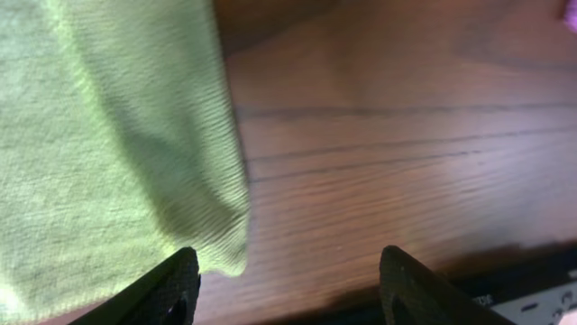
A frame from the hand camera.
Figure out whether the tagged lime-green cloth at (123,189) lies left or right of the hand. left
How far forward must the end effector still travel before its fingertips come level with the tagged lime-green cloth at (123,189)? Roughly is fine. 4cm
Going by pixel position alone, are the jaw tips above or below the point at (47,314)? above
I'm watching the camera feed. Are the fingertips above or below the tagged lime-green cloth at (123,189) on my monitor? below
